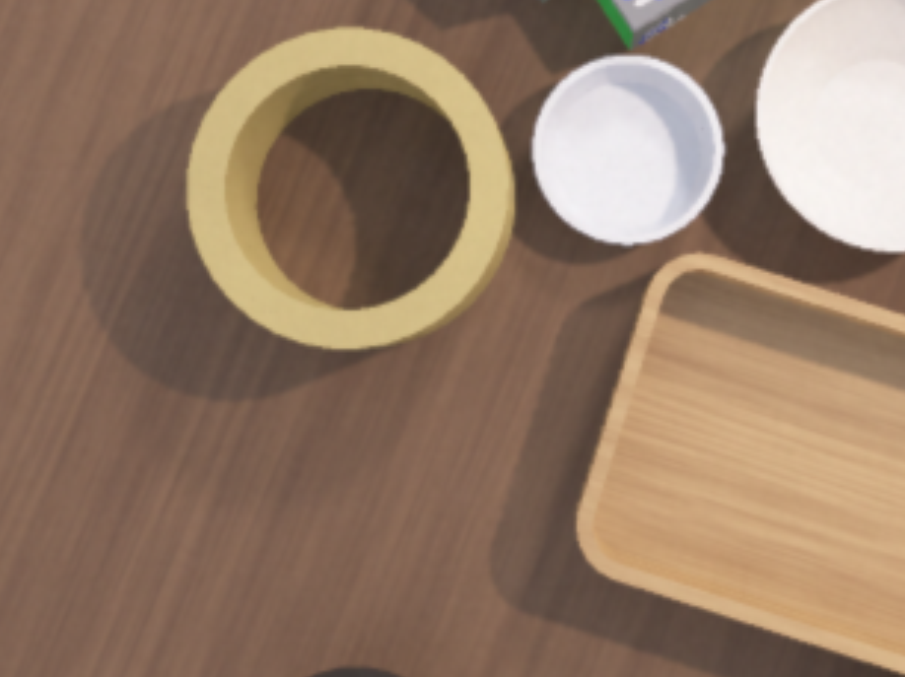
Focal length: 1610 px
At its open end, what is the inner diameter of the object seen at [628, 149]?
about 0.057 meters

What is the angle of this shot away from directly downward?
about 5 deg

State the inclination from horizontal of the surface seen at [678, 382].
about 0 deg

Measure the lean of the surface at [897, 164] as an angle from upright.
about 90 deg

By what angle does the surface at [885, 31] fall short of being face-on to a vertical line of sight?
about 43 deg

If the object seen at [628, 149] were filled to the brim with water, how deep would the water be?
about 0.016 meters

